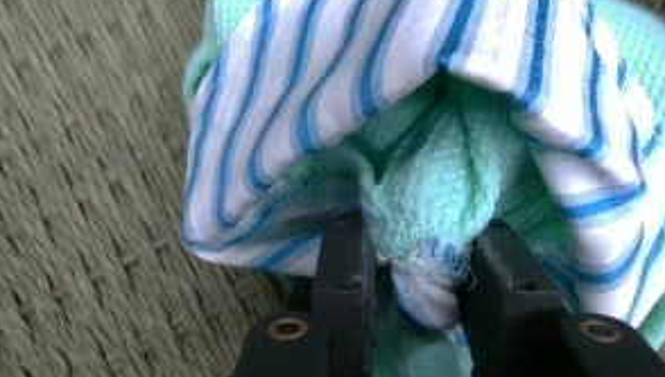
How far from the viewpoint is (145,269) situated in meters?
0.150

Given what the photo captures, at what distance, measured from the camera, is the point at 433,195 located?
0.296ft

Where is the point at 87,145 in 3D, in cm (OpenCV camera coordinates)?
(-7.7, -1.3, 16.1)

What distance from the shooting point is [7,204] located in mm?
157

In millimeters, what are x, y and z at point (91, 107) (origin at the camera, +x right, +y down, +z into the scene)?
(-76, -26, 164)

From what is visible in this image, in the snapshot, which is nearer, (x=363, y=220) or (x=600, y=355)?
(x=600, y=355)

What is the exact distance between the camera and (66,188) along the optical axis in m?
0.157

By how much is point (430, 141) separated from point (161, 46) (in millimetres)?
112

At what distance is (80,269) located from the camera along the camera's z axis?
0.151 metres

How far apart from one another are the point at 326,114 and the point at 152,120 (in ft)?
0.325

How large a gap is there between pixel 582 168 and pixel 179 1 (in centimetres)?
14.4

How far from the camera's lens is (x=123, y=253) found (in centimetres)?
15.2

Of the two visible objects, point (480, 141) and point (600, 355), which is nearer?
point (600, 355)

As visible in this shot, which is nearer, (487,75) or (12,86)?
(487,75)

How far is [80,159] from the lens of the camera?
0.524 feet

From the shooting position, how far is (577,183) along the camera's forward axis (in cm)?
7.8

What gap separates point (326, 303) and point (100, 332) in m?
0.101

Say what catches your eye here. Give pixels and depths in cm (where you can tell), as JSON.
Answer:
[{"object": "towel", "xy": [435, 177], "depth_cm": 9.1}, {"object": "striped cloth", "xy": [344, 66]}]
